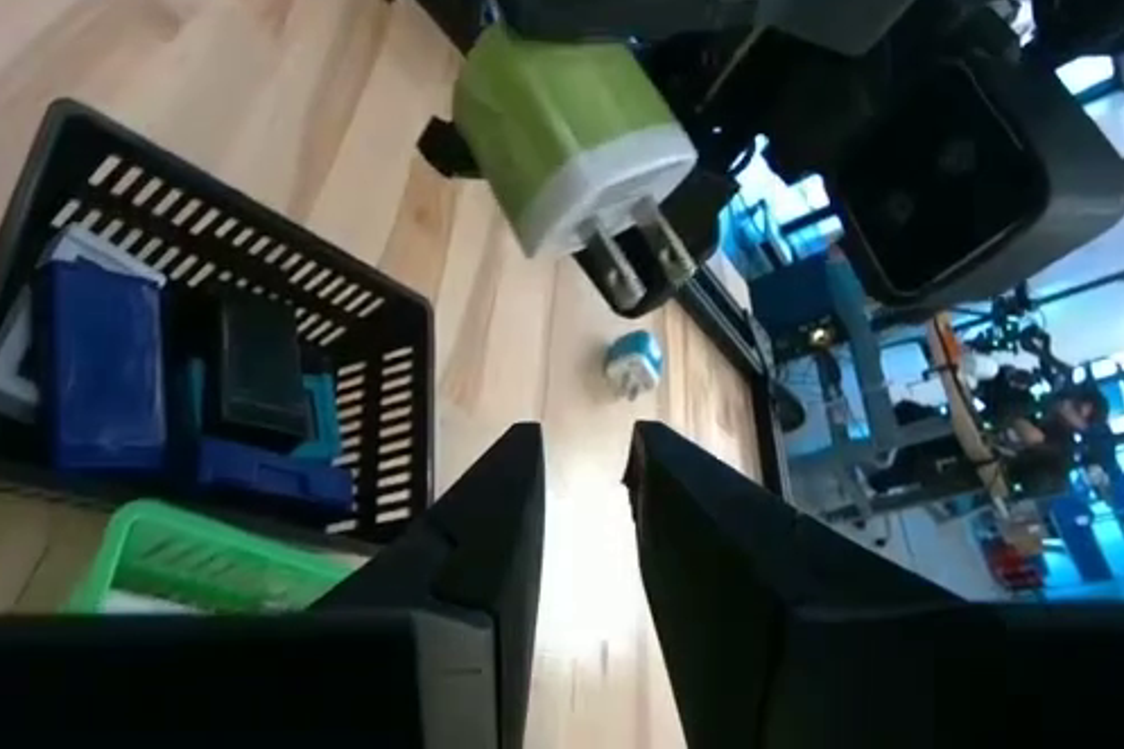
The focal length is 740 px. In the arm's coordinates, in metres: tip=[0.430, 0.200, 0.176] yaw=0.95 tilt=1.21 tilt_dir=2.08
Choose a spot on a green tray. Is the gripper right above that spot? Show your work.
Green tray: at (177, 557)
Where the gripper would land: (76, 662)
Error right in the picture: about 0.002 m
Error up in the picture: about 0.021 m
Picture right, in the arm's axes = (cos(yaw), sin(yaw)) = (cos(0.95), sin(0.95)) = (0.582, 0.813)
Picture up, in the arm's axes = (-sin(yaw), cos(yaw)) = (-0.813, 0.582)
Move = error right * picture right + error up * picture up = 0.002 * (0.582, 0.813) + 0.021 * (-0.813, 0.582) = (-0.016, 0.014) m
Goal = tip + move = (0.430, 0.200) + (-0.016, 0.014) = (0.414, 0.214) m
Length of the move = sqrt((-0.016)^2 + 0.014^2) = 0.021 m
Lined up (within 0.02 m)? 0.021 >= 0.02, so no
